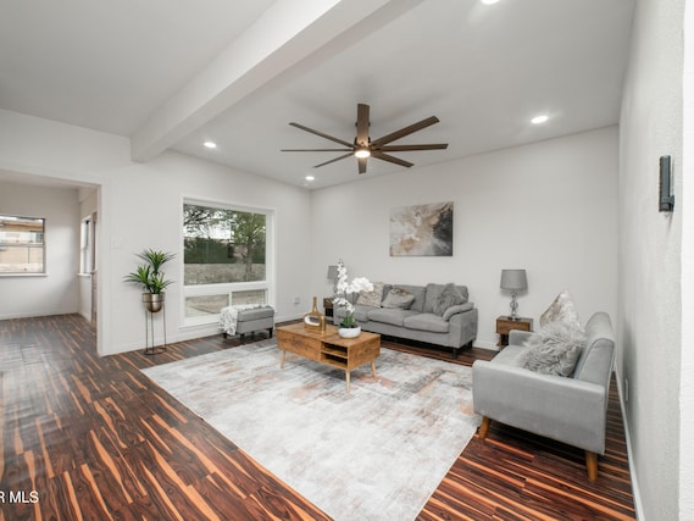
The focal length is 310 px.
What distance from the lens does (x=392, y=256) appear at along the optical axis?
19.0 feet

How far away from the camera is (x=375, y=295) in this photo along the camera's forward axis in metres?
5.55

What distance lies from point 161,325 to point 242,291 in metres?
1.58

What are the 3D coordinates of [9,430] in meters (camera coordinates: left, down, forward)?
(2.59, 1.30, 2.36)

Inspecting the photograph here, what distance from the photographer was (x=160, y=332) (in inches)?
185

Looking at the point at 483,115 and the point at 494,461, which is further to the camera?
the point at 483,115

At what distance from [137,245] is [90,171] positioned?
43.1 inches

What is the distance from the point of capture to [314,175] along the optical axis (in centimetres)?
594

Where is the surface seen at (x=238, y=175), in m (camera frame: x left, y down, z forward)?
(2.01, -1.58, 5.74)

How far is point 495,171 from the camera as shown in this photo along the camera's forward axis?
4642 millimetres

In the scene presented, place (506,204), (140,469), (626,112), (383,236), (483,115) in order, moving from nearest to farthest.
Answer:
(140,469), (626,112), (483,115), (506,204), (383,236)

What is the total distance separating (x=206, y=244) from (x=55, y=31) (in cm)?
352

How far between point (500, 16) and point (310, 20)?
1.30 metres

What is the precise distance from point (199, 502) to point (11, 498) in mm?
1047

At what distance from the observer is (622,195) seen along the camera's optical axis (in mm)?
3103

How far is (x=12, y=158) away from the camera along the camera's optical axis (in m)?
3.47

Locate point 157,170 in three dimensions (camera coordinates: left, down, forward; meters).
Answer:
(2.87, -1.36, 4.68)

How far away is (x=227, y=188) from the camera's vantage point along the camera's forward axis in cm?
557

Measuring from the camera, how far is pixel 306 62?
242 cm

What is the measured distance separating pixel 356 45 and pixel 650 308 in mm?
2466

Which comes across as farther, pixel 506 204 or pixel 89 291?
pixel 89 291

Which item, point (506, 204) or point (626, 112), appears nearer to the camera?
point (626, 112)

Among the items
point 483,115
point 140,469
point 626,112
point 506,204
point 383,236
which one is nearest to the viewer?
point 140,469
